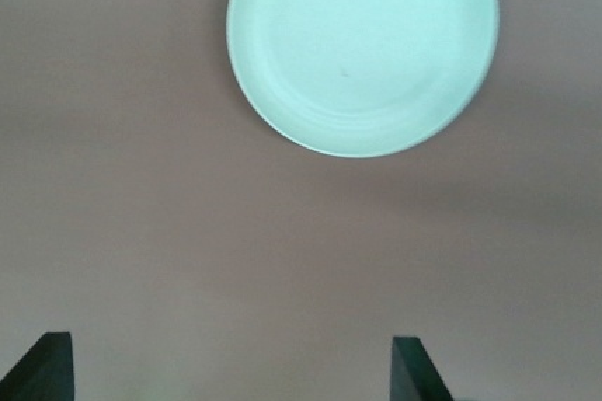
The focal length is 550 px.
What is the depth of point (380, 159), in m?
0.525
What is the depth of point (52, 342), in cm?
13.8
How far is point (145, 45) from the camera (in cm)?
49.6
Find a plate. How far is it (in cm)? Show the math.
Location: (361, 18)
Opposite edges: (228, 22), (497, 22)
Span in pixels = 497 - 228 = 269 px
Physical span ~ 22.8 cm
Distance = focal length * physical span / span in pixels = 550 * 22.8 / 269 = 46.6 cm
